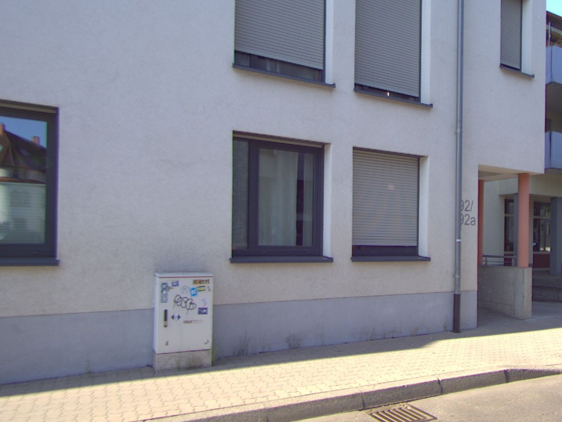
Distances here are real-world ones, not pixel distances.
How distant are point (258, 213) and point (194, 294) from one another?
5.11 ft

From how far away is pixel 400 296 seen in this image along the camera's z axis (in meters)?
6.81

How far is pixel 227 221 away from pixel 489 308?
5626 millimetres

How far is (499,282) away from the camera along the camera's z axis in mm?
8476

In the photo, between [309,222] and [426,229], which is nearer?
[309,222]

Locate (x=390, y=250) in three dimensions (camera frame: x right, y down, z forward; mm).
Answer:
(1721, 583, 7055)

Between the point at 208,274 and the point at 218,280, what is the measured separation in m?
0.37

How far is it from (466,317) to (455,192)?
2.04 metres

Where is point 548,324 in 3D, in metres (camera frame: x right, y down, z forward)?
(4.60, 1.88, 7.29)

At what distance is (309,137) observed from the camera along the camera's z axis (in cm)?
651

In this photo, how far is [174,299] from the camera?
5.23 meters

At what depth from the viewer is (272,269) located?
6.04 metres

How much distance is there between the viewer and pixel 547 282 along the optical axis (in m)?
12.2

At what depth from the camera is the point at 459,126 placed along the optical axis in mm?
7391

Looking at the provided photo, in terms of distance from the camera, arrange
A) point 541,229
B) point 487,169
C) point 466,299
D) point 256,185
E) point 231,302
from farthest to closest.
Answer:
point 541,229, point 487,169, point 466,299, point 256,185, point 231,302

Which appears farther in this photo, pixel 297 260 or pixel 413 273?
pixel 413 273

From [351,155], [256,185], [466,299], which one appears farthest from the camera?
[466,299]

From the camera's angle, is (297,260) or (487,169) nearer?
(297,260)

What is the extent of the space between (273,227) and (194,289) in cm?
165

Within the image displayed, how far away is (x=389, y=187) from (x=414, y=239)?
0.92m

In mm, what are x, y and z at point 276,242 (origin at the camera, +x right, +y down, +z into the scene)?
(-45, 404, 6326)

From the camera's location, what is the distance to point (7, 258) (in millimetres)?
4933

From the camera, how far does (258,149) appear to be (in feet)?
21.2
